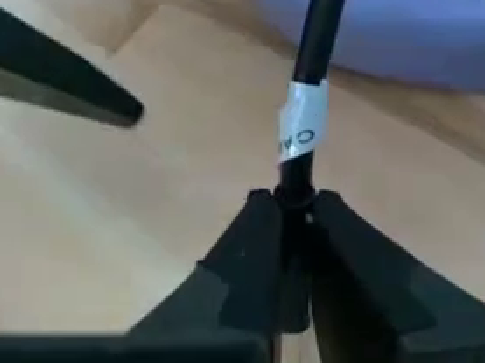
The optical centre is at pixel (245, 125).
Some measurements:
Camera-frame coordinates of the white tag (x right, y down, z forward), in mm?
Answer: (11, -2, 97)
